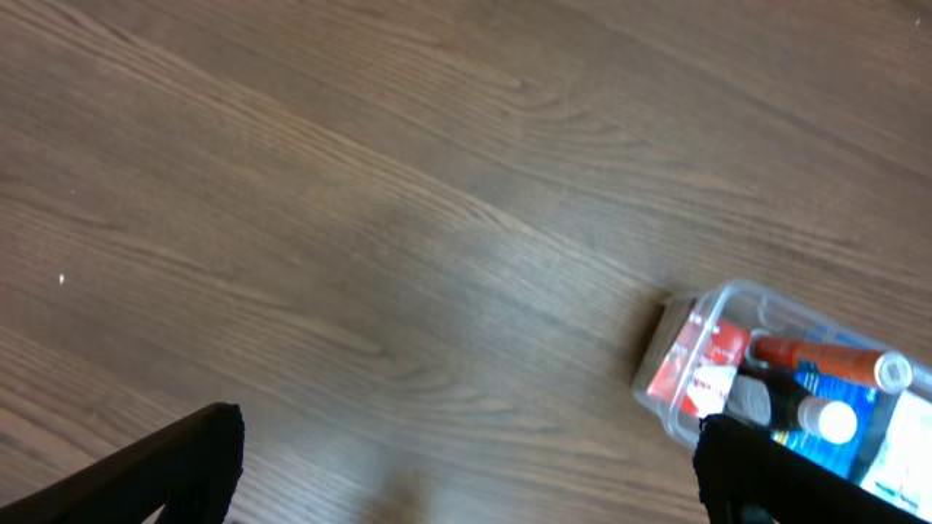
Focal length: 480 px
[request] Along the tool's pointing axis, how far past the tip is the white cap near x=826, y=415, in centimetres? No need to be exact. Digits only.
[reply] 19
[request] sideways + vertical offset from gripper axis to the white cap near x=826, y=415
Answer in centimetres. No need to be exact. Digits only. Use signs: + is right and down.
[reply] (+26, +18)
